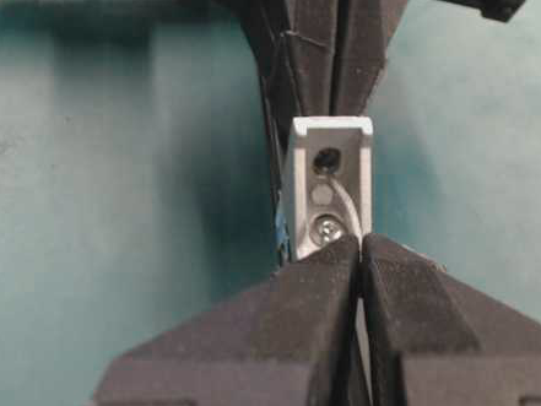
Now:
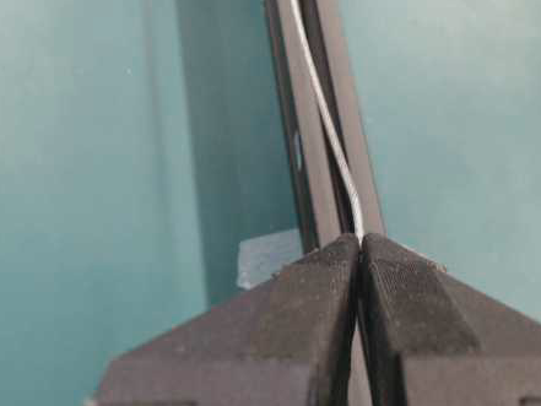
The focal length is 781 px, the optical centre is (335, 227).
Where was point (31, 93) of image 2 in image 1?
out of view
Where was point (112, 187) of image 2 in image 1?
out of view
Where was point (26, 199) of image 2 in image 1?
out of view
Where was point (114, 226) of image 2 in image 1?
out of view
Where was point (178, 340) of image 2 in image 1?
on the gripper
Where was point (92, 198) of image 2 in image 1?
out of view
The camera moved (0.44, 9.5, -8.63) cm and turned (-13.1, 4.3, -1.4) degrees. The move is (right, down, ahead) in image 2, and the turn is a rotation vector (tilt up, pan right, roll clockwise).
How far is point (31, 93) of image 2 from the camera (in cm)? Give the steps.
In image 1: out of view, so can't triangulate
Estimated depth ≈ 25.3 cm
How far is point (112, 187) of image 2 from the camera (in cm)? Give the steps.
In image 1: out of view, so can't triangulate
Estimated depth ≈ 24.5 cm
